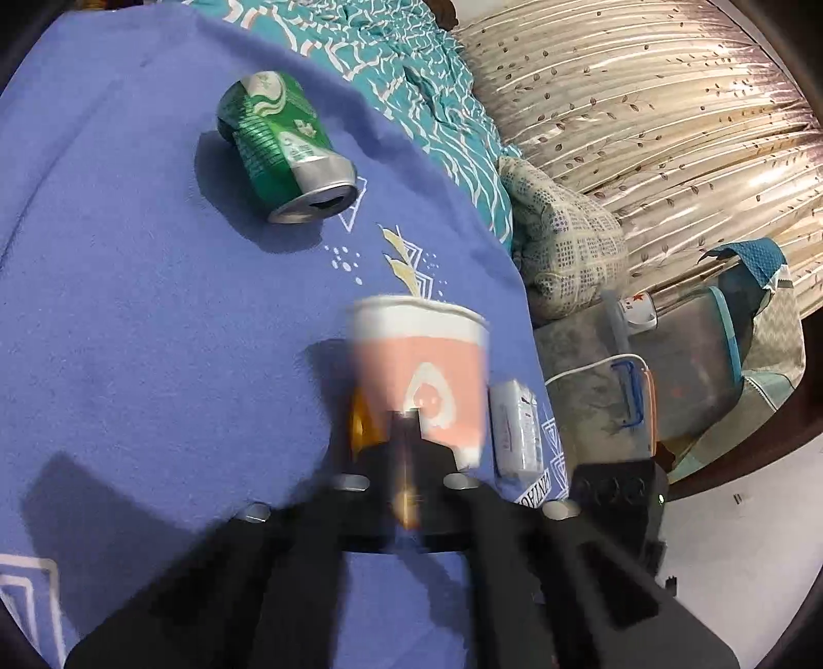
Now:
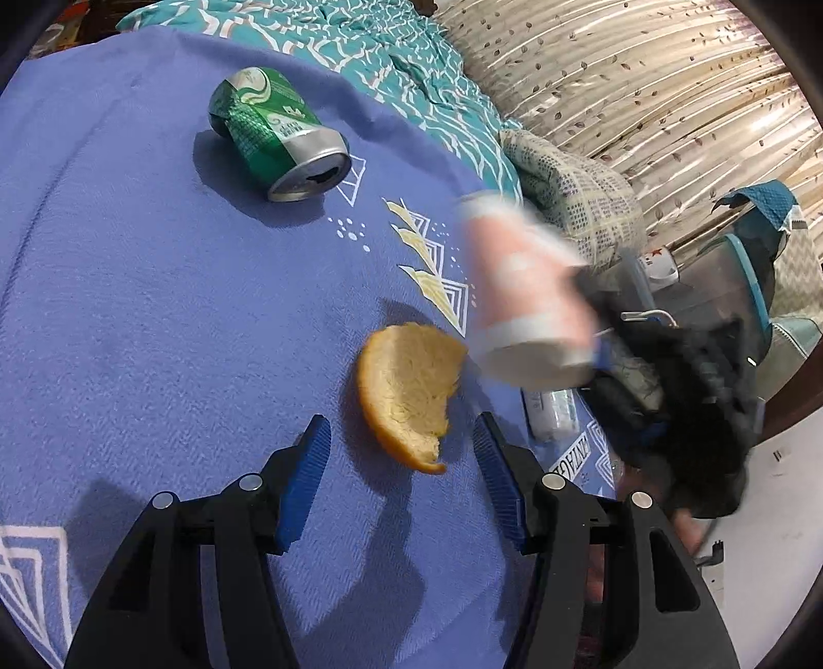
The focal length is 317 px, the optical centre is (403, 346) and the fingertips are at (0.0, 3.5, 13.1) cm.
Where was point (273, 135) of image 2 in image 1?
[282, 157]
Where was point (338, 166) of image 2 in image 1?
[343, 196]
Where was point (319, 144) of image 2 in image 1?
[329, 174]
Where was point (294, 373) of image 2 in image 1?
[281, 412]
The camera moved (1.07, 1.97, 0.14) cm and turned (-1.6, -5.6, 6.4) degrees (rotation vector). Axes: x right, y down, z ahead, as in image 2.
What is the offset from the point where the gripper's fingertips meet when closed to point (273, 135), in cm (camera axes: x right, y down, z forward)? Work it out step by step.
Match in image 1: (282, 157)
Lens distortion: too large to triangulate
Estimated depth ≈ 12.5 cm
Right of the camera ≈ -6.6 cm
Down from the camera ≈ -10.8 cm
Offset = (right, down, depth) - fingertips = (-6.6, -10.8, 12.5) - (0.0, 3.5, 13.1) = (-6.6, -14.3, -0.6) cm
Between the fingers? no
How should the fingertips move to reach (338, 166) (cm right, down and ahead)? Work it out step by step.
Match in image 1: (343, 196)
Lens distortion: too large to triangulate
Estimated depth ≈ 16.8 cm
Right of the camera ≈ -4.0 cm
Down from the camera ≈ -10.9 cm
Offset = (right, down, depth) - fingertips = (-4.0, -10.9, 16.8) - (0.0, 3.5, 13.1) = (-4.0, -14.4, 3.7) cm
Between the fingers? no
